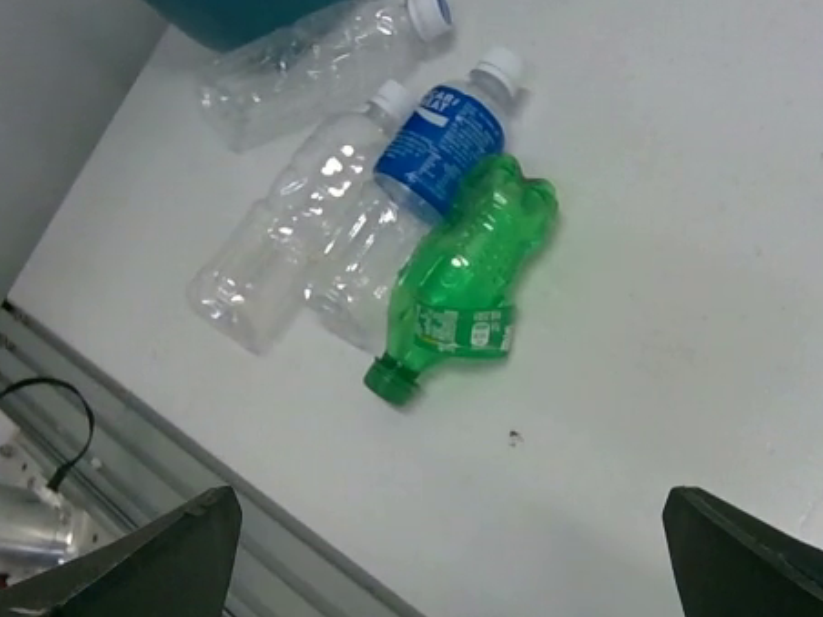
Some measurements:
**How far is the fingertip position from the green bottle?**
26 centimeters

